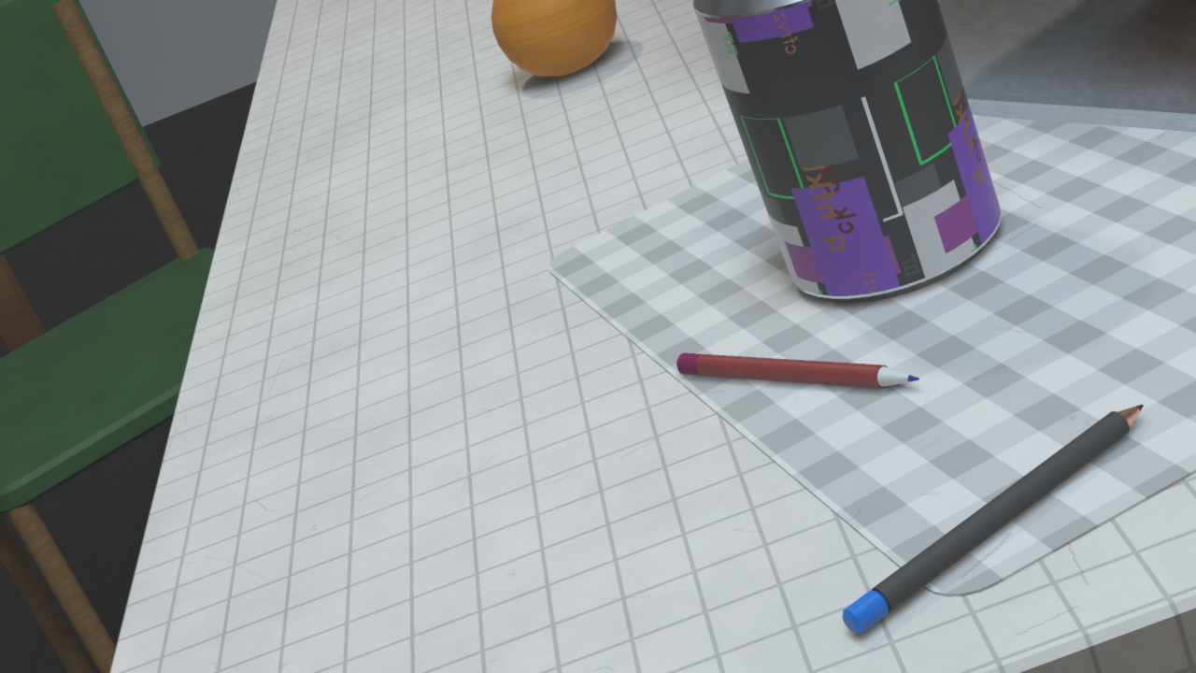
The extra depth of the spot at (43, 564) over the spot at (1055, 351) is 147.3 cm.
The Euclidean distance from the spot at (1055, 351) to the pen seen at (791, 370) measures 8.2 cm.
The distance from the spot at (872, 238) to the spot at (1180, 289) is 9.8 cm.
